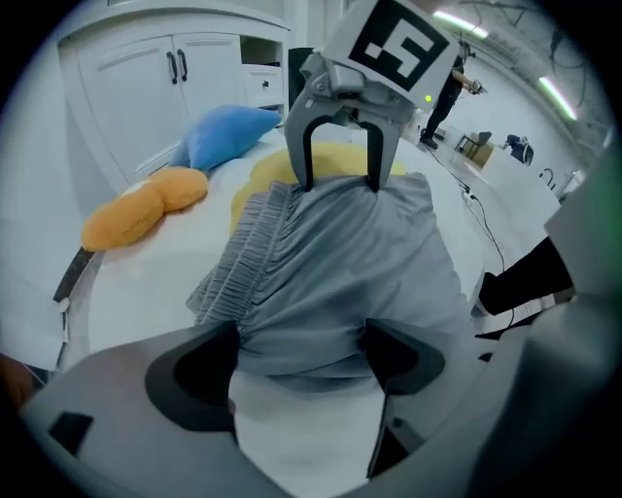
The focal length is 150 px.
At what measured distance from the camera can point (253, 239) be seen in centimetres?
10.9

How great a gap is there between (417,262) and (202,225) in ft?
0.954

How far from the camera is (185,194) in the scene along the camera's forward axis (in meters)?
0.204

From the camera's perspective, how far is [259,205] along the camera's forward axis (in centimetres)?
14.7

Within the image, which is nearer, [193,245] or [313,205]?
[313,205]

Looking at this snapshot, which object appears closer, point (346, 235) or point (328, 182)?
point (346, 235)

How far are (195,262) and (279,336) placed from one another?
148 mm

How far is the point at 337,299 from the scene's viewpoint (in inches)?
3.80

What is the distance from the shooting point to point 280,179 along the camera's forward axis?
0.215m

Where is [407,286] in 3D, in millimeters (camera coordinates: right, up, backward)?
(80, -30, -103)

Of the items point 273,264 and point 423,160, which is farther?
point 423,160

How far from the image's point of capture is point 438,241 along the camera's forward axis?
0.408 feet

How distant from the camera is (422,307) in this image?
0.314 feet

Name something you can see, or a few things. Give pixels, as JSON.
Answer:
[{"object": "orange cushion", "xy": [146, 210]}]

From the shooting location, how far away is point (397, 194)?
15.9 centimetres

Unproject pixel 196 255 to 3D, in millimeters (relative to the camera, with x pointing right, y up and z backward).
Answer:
(-145, -8, -164)

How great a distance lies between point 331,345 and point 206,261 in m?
0.167

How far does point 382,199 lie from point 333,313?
0.483 ft
